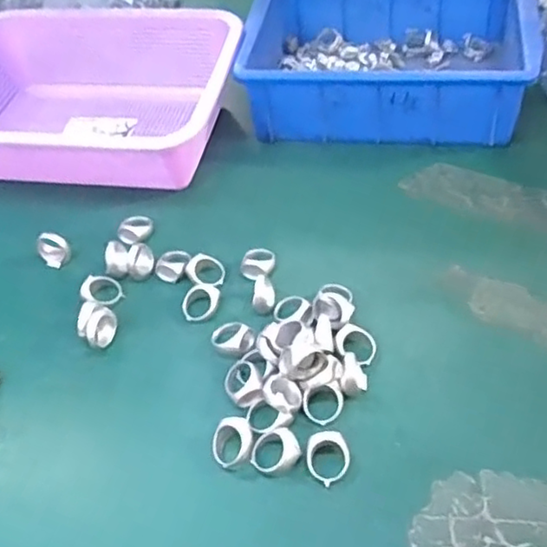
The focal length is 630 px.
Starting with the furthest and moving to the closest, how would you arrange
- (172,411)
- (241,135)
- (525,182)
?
(241,135), (525,182), (172,411)

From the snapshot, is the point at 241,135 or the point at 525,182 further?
the point at 241,135

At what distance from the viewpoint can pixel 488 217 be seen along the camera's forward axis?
470 mm

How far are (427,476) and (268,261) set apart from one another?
0.19 metres

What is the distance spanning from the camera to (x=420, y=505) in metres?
0.34

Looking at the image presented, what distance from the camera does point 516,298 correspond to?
0.42 meters

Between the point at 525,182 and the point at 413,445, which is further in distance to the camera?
the point at 525,182

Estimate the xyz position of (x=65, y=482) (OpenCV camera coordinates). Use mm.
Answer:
(-120, 121, 370)

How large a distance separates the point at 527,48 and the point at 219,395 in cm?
35.0

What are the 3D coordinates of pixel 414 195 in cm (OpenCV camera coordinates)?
(11.3, -6.2, 50.1)

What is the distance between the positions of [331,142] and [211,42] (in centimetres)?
14.4

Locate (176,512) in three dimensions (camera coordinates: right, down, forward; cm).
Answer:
(-5.4, 13.4, 35.5)

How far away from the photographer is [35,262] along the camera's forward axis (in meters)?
0.50

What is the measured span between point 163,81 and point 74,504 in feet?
1.31

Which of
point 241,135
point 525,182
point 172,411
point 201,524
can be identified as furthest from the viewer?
point 241,135

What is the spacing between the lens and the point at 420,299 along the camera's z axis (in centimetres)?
43.1

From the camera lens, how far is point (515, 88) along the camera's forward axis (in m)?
0.48

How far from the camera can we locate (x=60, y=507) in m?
0.36

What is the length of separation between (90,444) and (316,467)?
0.449 ft

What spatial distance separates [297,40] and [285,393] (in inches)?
16.03

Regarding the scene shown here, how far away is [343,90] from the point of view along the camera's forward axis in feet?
1.68

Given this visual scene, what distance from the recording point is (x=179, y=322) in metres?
0.44

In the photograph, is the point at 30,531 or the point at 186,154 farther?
the point at 186,154
